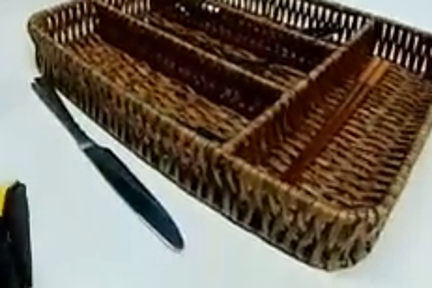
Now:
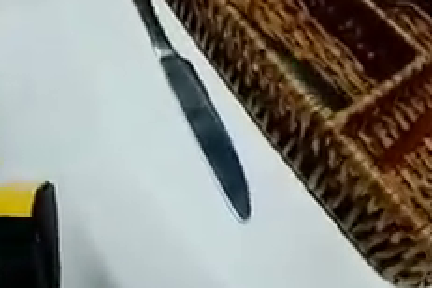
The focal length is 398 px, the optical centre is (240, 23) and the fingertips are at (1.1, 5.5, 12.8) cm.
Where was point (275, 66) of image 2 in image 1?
[170, 124]
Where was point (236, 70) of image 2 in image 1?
[145, 144]
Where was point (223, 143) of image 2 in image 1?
[147, 200]
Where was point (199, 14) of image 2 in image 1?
[107, 109]
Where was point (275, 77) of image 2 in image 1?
[172, 133]
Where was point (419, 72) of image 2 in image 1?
[288, 105]
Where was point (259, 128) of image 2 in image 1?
[173, 182]
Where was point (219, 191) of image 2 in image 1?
[153, 235]
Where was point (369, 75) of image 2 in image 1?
[250, 121]
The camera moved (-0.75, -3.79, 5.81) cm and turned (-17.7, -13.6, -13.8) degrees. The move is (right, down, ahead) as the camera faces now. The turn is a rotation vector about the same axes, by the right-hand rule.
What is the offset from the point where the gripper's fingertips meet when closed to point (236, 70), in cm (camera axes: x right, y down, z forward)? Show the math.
Same point in image 1: (145, 144)
Lens distortion: too large to triangulate
Estimated depth ≈ 22.0 cm
Right of the camera = (x - centre x) · depth / focal length = (236 - 240) · 22.0 / 398 = -0.2 cm
Down from the camera = (y - centre y) · depth / focal length = (70 - 23) · 22.0 / 398 = 2.6 cm
Offset = (right, down, depth) - fingertips = (-0.2, 2.6, 22.0) - (1.1, 5.5, 12.8) = (-1.3, -2.9, 9.2) cm
Between the fingers? no
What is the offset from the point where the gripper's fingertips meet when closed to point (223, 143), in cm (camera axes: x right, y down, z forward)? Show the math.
Same point in image 1: (147, 200)
Lens distortion: too large to triangulate
Estimated depth ≈ 20.7 cm
Right of the camera ≈ -0.9 cm
Down from the camera ≈ 6.5 cm
Offset = (right, down, depth) - fingertips = (-0.9, 6.5, 20.7) - (1.1, 5.5, 12.8) = (-2.0, 1.0, 7.9) cm
Between the fingers? no
